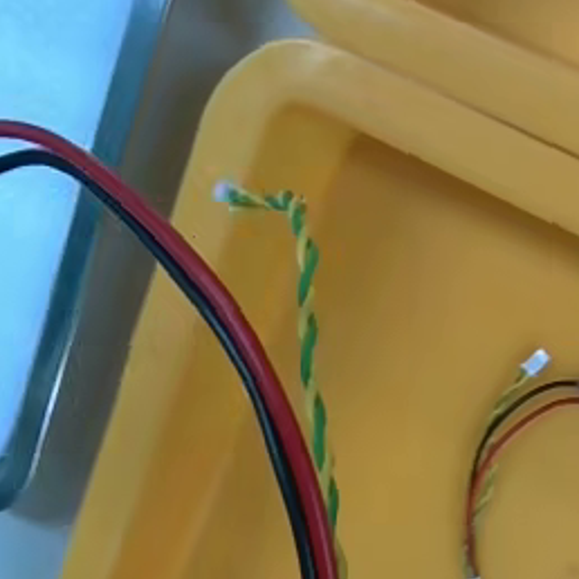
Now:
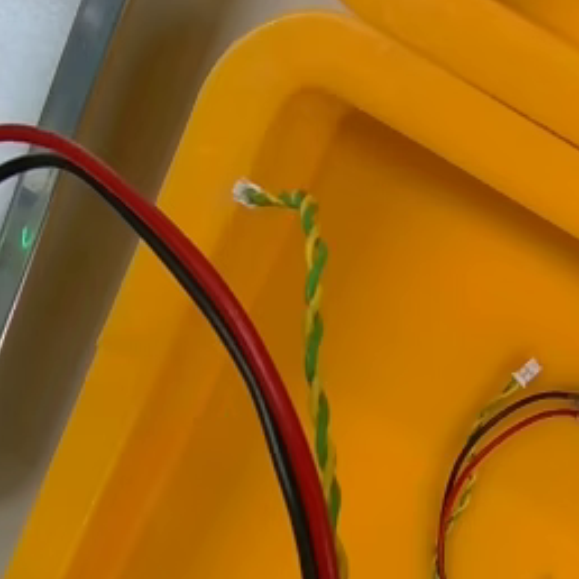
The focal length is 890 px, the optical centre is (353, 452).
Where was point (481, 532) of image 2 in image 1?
[507, 523]
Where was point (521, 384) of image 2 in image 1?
[531, 375]
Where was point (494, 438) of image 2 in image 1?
[510, 429]
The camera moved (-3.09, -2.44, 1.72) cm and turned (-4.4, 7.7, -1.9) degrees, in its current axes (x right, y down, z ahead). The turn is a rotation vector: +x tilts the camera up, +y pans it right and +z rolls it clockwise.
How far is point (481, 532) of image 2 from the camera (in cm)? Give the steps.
Match in image 1: (507, 523)
Lens distortion: small
Corrected for the turn = (507, 523) rotated by (4.4, -7.7, 1.9) degrees = (384, 457)
Parallax in x = 384 − 481 = -97 px
Pixels from centre = 384 − 353 = 31 px
Depth = (focal length × move right − pixels from centre × move ahead) ÷ parallax = (890 × (-3.09) − 31 × 1.72) ÷ (-97) = (-2750.1 − 53.32) ÷ (-97) = -2803.42 ÷ (-97) = 28.9 cm
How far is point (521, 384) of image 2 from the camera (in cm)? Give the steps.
Match in image 1: (531, 375)
Lens distortion: small
Corrected for the turn = (531, 375) rotated by (4.4, -7.7, 1.9) degrees = (414, 311)
Parallax in x = 414 − 521 = -107 px
Pixels from centre = 414 − 353 = 61 px
Depth = (focal length × move right − pixels from centre × move ahead) ÷ parallax = (890 × (-3.09) − 61 × 1.72) ÷ (-107) = (-2750.1 − 104.92) ÷ (-107) = -2855.02 ÷ (-107) = 26.7 cm
